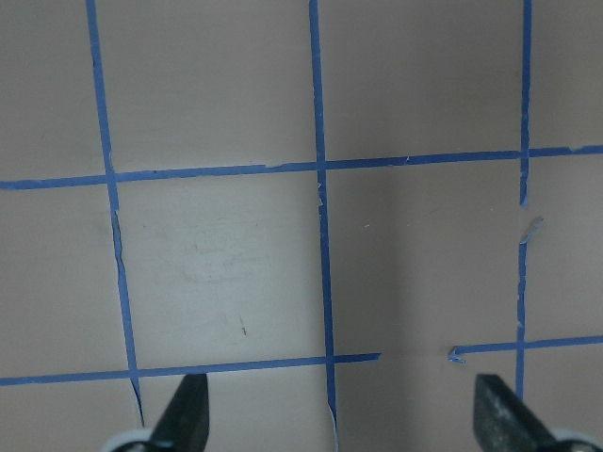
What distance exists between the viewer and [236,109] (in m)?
0.50

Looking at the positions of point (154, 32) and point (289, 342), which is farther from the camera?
point (289, 342)

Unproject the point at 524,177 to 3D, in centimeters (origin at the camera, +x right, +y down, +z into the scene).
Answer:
(26.3, -6.0, 52.2)

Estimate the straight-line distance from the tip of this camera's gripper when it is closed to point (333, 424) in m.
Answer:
0.45

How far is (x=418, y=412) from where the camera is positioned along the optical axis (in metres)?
0.56

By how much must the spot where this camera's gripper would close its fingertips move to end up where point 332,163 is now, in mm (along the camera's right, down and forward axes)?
(20, -133, 350)

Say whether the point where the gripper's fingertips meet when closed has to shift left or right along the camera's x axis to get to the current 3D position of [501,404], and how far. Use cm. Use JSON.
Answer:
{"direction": "right", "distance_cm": 4.4}

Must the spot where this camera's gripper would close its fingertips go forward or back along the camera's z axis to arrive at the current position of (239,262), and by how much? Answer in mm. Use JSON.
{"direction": "forward", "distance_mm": 363}

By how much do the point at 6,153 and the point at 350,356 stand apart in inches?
18.43

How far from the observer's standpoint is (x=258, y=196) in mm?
512

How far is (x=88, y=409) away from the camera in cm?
54.3

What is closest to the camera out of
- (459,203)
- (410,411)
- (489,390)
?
(489,390)

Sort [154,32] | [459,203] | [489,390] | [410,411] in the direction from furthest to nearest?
[410,411] → [459,203] → [154,32] → [489,390]

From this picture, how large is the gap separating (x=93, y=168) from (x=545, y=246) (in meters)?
0.55

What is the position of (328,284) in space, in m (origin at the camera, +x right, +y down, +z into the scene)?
(0.030, 0.070, 0.532)

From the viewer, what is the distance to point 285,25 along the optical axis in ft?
1.59

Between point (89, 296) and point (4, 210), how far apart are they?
0.451 feet

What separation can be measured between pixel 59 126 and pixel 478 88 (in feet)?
1.57

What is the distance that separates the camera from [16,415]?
1.772 feet

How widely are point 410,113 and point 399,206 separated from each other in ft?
0.36

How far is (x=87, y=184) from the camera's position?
0.50 m

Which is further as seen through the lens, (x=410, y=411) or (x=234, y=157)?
(x=410, y=411)

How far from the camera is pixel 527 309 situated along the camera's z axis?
1.794 feet

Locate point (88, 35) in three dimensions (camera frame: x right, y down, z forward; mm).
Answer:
(-237, -212, 478)

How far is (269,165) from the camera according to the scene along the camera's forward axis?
0.51 m

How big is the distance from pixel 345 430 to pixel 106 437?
302mm

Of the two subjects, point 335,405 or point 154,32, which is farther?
point 335,405
